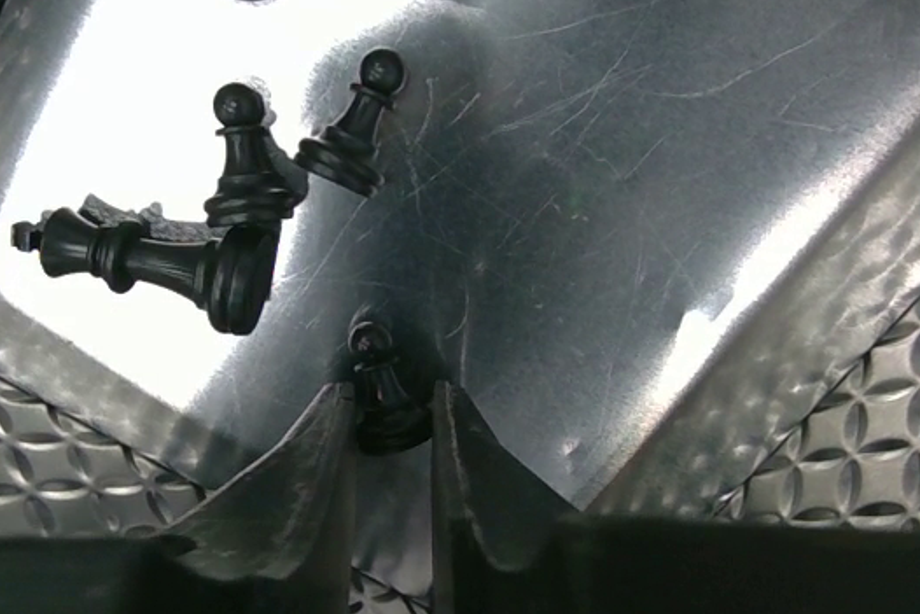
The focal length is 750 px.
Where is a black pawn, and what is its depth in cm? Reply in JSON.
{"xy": [338, 154], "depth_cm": 13.3}
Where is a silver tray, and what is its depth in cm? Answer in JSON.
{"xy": [744, 237], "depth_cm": 14.1}
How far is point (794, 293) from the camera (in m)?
0.145
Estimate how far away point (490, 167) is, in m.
0.138
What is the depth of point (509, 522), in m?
0.079
